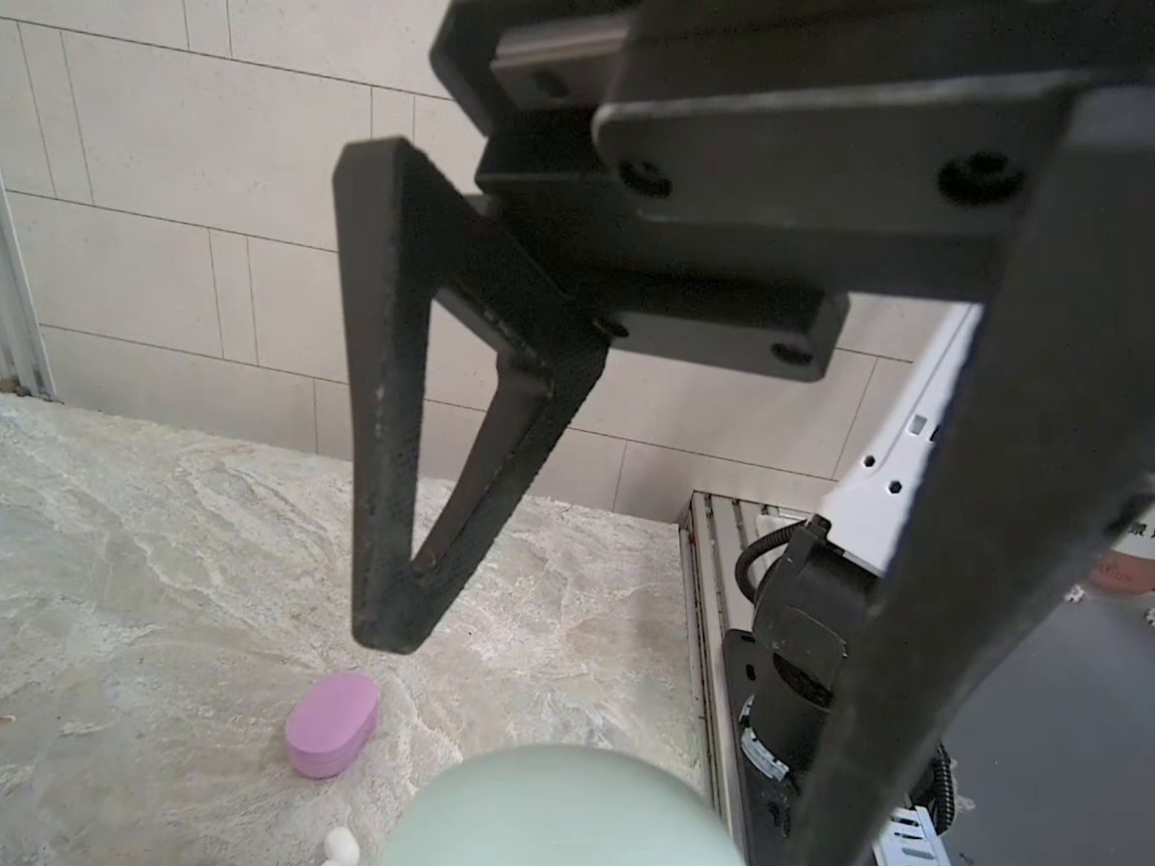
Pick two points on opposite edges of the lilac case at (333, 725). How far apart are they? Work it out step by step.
Physical size ≈ 4.6 cm
Edge pixels: (301, 700), (362, 747)
Size in the image = sqrt((362 - 301)^2 + (747 - 700)^2) = 77 px
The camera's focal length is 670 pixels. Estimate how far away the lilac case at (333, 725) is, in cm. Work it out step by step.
Depth = focal length * physical size / size in the image = 670 * 4.6 / 77 = 40.0 cm
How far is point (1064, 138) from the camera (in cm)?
5.3
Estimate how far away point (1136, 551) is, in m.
0.638
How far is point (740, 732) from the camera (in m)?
0.436
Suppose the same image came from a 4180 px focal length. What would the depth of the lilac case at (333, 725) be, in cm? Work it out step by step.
Depth = focal length * physical size / size in the image = 4180 * 4.6 / 77 = 249.7 cm
